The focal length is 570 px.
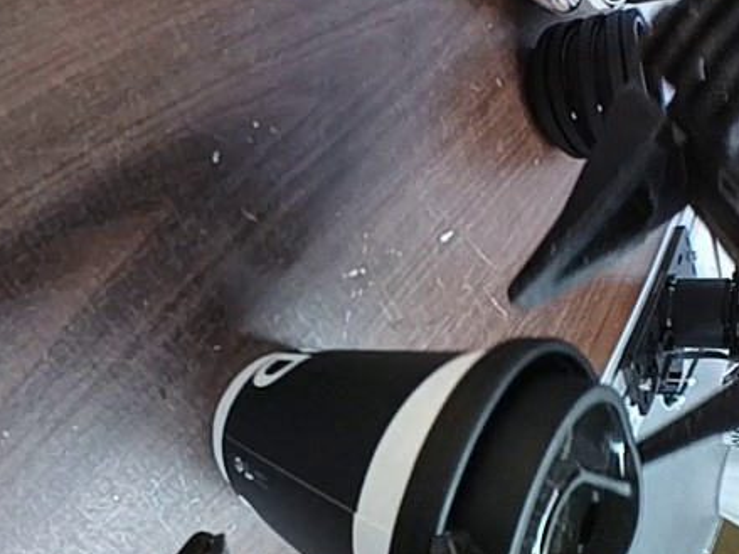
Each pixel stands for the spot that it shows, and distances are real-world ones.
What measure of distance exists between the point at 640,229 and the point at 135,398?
0.595 ft

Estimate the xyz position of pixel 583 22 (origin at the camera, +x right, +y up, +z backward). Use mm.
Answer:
(129, 148, -296)

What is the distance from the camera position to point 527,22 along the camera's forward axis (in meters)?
0.338

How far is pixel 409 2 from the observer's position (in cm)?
26.2

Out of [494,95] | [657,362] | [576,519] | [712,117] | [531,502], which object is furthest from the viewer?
[657,362]

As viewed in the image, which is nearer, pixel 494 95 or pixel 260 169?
pixel 260 169

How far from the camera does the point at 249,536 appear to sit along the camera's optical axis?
7.80 inches

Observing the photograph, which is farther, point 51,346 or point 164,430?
point 164,430

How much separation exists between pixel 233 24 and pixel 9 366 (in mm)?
146

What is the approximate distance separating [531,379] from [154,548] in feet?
0.463

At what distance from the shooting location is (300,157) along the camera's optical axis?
217mm

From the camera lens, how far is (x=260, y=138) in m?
0.205

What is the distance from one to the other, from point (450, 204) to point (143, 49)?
0.161 m

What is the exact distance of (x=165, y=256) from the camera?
0.589 feet

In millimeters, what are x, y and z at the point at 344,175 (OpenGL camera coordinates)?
(-10, 42, -231)

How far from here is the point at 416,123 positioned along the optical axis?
0.262 metres

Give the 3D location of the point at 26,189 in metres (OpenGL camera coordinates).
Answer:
(-0.104, 0.027, -0.148)

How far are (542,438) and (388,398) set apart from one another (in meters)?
0.038

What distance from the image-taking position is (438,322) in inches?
10.57

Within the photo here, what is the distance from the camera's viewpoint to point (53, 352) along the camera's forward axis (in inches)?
6.04

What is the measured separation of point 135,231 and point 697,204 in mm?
191

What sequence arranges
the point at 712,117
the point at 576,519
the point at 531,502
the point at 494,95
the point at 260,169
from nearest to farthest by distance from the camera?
the point at 712,117
the point at 531,502
the point at 576,519
the point at 260,169
the point at 494,95

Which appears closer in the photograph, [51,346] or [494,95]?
[51,346]
